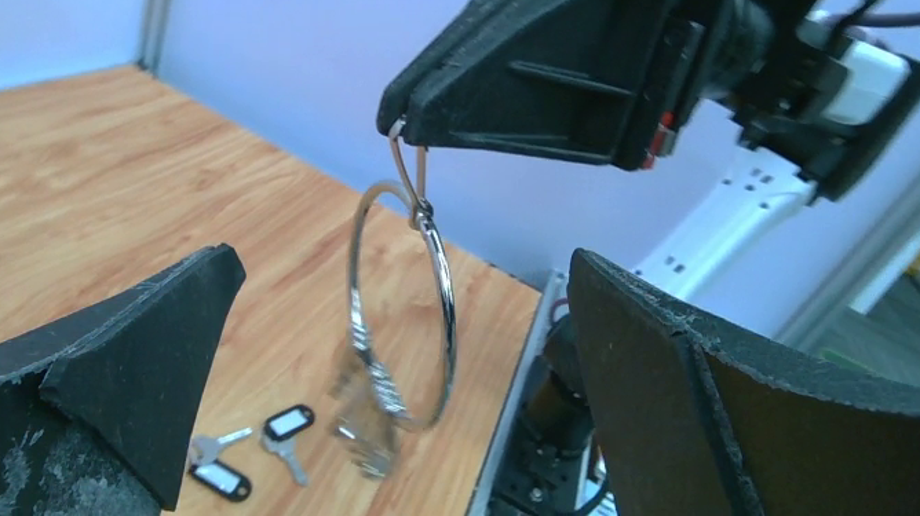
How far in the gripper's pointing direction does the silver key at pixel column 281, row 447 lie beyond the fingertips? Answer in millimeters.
55 millimeters.

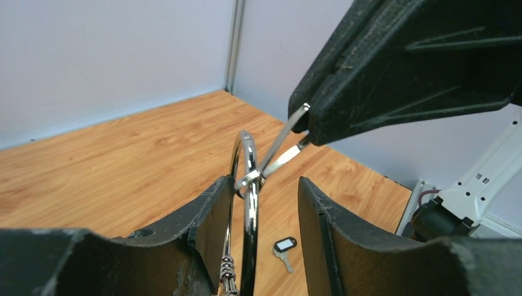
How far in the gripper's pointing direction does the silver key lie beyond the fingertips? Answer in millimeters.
69 millimeters.

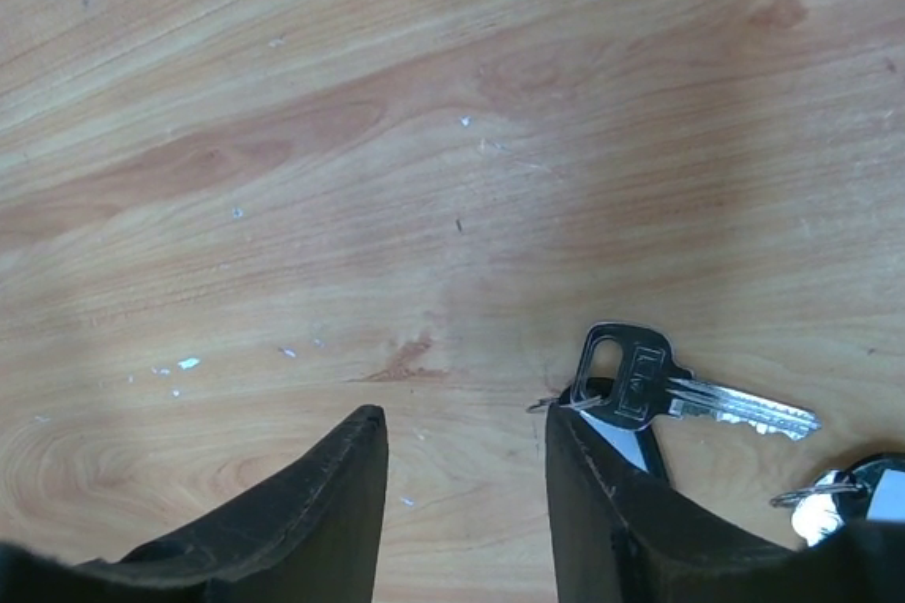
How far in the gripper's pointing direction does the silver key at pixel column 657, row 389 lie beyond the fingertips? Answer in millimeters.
7 millimeters.

